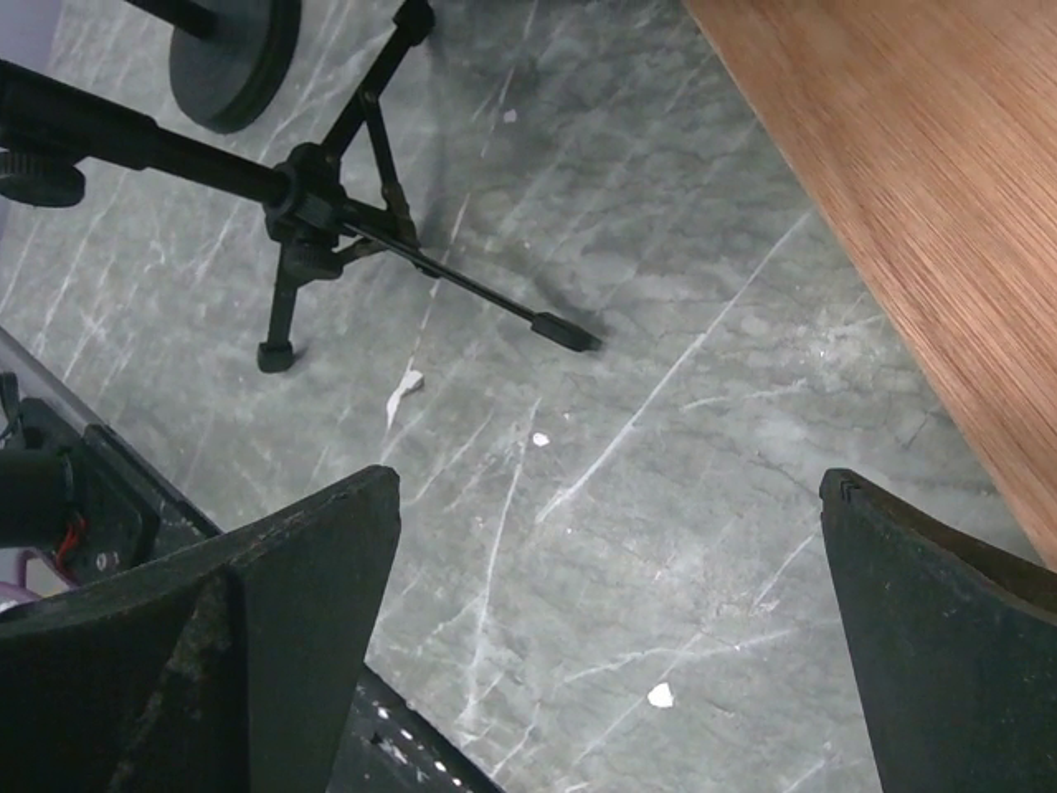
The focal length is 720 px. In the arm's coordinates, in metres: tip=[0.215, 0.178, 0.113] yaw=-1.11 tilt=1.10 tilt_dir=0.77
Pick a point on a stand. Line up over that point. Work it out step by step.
Stand: pixel (45, 119)
Spot straight below the gripper: (779, 487)
Gap right in the picture ≈ -0.162 m
Gap up in the picture ≈ 0.105 m
Picture right, in the arm's axes = (cos(yaw), sin(yaw)) = (cos(-1.11), sin(-1.11)) = (0.445, -0.896)
Picture up, in the arm's axes = (-sin(yaw), cos(yaw)) = (0.896, 0.445)
Move = gap right * picture right + gap up * picture up = -0.162 * (0.445, -0.896) + 0.105 * (0.896, 0.445) = (0.022, 0.192) m
New position = tip + move = (0.215, 0.178) + (0.022, 0.192) = (0.237, 0.370) m
Length of the move = sqrt(0.022^2 + 0.192^2) = 0.193 m
Already lined up (within 0.02 m)? 0.193 >= 0.02, so no
